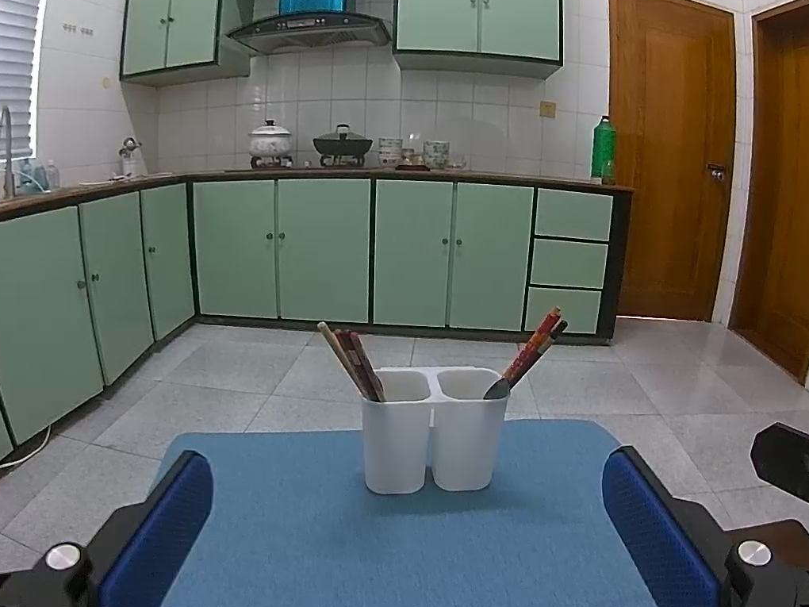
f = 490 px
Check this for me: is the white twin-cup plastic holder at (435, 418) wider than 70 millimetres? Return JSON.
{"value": true}

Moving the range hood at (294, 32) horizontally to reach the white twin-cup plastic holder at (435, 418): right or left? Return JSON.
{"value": "right"}

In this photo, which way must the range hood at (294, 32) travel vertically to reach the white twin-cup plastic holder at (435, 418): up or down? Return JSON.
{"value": "down"}

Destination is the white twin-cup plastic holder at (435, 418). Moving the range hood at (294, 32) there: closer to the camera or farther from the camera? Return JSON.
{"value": "closer"}

